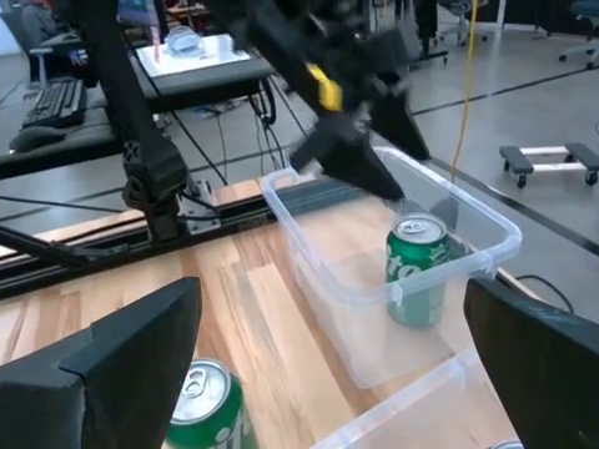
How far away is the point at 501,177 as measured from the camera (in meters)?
2.52

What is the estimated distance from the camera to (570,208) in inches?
85.58

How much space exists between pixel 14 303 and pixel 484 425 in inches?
25.00

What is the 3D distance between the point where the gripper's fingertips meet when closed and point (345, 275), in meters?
0.46

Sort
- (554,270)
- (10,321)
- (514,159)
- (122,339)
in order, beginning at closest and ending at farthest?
(122,339), (10,321), (554,270), (514,159)

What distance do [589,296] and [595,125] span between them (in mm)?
2007

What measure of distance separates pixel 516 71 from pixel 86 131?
15.210 ft

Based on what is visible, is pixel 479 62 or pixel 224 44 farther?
pixel 479 62

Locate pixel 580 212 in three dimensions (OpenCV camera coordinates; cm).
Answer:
(148.6, -6.2, 213.2)

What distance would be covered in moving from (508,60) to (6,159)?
17.317ft

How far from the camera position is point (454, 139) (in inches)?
119.72

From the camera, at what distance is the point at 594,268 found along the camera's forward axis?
1766mm

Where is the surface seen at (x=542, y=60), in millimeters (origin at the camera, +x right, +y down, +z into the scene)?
(2765, -1870, 4603)

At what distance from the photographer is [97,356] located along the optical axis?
0.206 feet

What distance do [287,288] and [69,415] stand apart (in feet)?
1.65

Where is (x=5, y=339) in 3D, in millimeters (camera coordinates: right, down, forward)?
(-390, 153, 523)

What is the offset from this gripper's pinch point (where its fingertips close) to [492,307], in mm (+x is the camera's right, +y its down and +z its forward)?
(36, 0, -16)

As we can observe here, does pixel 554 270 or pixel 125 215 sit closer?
pixel 125 215

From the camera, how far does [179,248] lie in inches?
25.97

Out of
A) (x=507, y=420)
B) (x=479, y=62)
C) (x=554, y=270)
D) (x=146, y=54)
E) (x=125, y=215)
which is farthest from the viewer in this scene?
(x=479, y=62)

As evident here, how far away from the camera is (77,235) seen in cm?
69.8

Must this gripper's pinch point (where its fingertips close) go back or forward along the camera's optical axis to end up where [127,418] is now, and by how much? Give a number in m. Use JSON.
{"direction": "back", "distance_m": 0.040}

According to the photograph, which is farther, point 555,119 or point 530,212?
point 555,119

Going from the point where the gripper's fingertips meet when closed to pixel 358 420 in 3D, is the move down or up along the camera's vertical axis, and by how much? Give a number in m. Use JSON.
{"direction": "down", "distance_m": 0.166}

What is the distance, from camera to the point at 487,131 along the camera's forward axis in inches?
124.00

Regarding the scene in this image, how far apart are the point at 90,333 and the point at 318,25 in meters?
0.34

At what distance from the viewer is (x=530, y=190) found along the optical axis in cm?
237.3
